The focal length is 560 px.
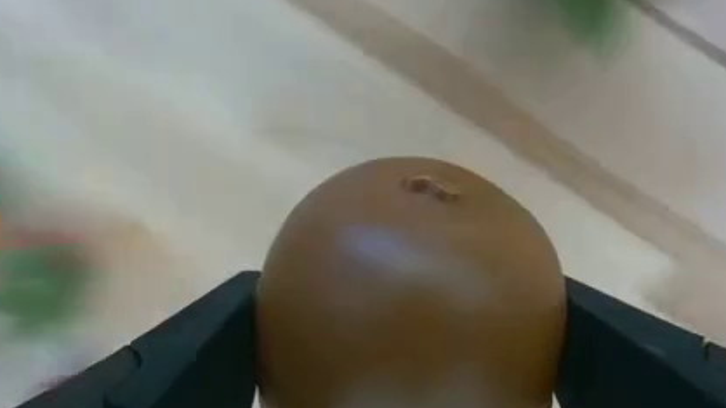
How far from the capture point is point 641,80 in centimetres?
13.6

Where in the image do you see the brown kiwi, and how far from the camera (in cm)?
(410, 330), 8.0 cm

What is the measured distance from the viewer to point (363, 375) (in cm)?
8.1

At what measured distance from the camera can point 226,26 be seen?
0.159m

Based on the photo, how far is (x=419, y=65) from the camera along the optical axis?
0.149 m

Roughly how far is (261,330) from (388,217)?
28 millimetres

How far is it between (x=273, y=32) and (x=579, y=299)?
10.8 centimetres

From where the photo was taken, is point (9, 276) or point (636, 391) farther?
point (9, 276)

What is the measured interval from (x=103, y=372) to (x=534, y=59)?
119mm

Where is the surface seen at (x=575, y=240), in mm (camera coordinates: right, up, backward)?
(58, -10, -153)

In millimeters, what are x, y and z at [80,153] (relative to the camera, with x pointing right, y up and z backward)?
(-94, 17, -186)

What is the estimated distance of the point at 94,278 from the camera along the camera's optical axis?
0.201 m

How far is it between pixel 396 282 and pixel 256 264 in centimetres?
11.0

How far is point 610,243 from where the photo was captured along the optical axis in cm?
15.1

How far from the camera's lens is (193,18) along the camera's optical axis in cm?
16.1

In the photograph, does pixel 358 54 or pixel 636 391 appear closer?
pixel 636 391

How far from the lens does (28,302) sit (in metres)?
0.186

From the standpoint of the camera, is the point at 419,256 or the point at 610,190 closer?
the point at 419,256
